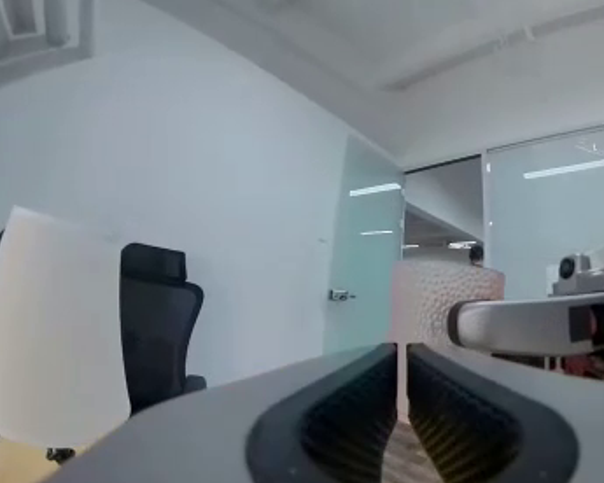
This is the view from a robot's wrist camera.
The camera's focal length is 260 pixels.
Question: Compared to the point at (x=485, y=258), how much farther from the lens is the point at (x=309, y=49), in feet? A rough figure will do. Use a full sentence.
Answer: Behind the point at (x=485, y=258), at a greater camera distance, sits the point at (x=309, y=49), by 1 foot.

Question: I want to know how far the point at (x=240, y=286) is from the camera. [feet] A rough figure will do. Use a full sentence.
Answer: The point at (x=240, y=286) sits 5 feet from the camera.

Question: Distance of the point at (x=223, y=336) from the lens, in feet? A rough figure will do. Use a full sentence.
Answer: The depth of the point at (x=223, y=336) is 5 feet.

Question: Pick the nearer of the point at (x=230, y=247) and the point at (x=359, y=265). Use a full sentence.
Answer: Comparing the point at (x=230, y=247) with the point at (x=359, y=265), the nearer to the camera is the point at (x=230, y=247).

